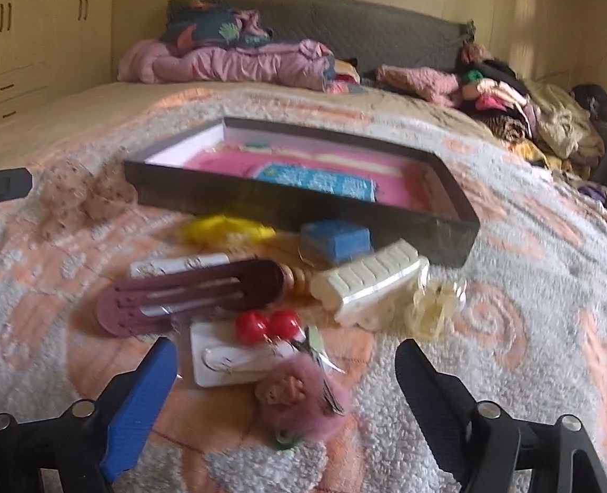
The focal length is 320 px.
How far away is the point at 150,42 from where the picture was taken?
1.347 metres

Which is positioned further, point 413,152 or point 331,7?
point 331,7

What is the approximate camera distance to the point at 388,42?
1.744 metres

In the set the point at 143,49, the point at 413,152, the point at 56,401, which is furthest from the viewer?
the point at 143,49

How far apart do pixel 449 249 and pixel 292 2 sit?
7.433ft

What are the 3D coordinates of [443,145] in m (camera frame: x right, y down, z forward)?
(0.315, -0.227, 0.653)

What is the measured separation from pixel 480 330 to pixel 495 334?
0.012m

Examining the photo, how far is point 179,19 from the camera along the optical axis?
4.731 ft

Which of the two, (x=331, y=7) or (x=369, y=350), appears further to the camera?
(x=331, y=7)

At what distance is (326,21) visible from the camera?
1762mm

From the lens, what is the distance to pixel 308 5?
1741 millimetres

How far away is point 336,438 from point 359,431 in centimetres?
1.2

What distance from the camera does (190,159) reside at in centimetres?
36.5

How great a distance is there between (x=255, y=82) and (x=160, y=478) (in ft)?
4.848

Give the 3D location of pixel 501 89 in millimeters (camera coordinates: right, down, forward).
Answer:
(1052, -831, 1320)

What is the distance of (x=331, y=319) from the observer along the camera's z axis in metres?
0.188

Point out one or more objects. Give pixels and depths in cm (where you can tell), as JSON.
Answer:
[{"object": "red cherry clip", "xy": [285, 323], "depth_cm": 16.0}, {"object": "small blue box", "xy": [334, 239], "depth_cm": 19.5}, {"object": "fuzzy pink hair tie", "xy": [299, 394]}, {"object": "dark red comb clip", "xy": [189, 297], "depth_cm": 16.5}, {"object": "clear clip", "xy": [434, 308]}, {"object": "blanket", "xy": [526, 334], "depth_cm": 18.2}]

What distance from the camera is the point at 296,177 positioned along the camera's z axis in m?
0.337
